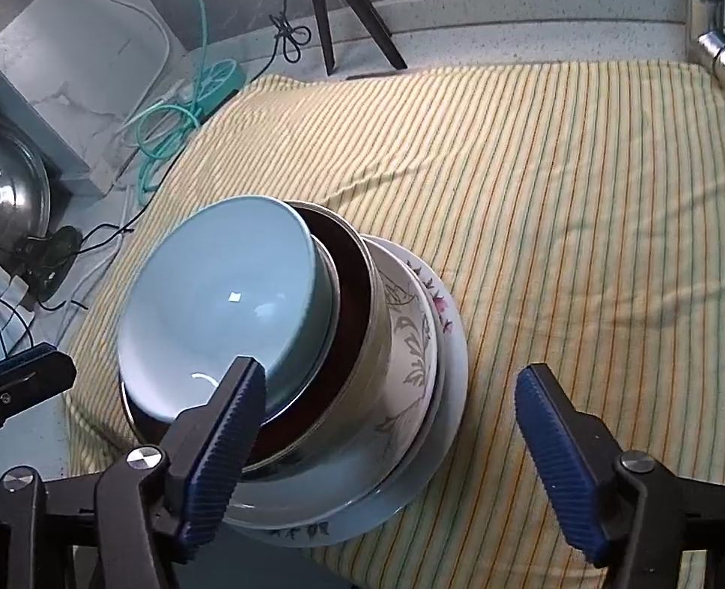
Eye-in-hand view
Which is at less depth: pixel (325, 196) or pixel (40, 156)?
Pixel (325, 196)
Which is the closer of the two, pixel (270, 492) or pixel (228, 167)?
Pixel (270, 492)
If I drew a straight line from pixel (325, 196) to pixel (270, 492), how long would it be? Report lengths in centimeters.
About 24.0 cm
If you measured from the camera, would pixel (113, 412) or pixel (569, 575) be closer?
Pixel (569, 575)
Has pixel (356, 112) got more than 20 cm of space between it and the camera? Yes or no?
Yes
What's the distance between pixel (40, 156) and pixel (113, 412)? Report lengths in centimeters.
About 57.6 cm
